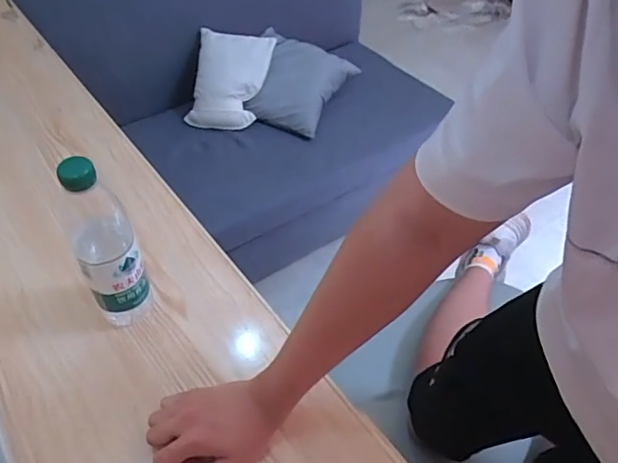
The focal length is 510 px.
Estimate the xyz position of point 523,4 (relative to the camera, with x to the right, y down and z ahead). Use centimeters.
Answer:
(10.9, -11.6, 26.8)

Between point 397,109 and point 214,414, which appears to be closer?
point 214,414

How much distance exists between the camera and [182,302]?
2.008ft

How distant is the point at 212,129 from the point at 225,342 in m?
0.850

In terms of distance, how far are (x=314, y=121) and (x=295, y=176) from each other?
179 mm

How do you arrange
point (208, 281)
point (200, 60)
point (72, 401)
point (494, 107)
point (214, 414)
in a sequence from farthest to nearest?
point (200, 60), point (208, 281), point (72, 401), point (214, 414), point (494, 107)

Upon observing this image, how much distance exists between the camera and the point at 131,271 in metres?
0.523

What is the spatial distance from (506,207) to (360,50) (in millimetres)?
1299

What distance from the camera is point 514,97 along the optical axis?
281mm

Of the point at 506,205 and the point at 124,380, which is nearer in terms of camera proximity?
the point at 506,205

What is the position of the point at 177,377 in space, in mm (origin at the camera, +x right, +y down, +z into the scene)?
(-145, 162, 552)

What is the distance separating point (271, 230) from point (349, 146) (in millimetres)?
290

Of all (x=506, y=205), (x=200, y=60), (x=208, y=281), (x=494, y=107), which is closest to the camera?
(x=494, y=107)

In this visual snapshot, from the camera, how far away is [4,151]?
0.761 meters

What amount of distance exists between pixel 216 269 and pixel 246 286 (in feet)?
0.159

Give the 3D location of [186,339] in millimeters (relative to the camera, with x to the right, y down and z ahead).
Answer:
(-143, 125, 582)

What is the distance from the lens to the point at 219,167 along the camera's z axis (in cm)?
120.6

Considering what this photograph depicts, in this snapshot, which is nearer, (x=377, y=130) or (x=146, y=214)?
(x=146, y=214)

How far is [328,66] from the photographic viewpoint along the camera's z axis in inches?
53.57

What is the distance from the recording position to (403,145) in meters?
1.329

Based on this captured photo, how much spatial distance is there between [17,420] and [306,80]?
3.483ft

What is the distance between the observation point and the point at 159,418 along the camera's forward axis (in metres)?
0.490

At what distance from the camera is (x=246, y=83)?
1331 mm
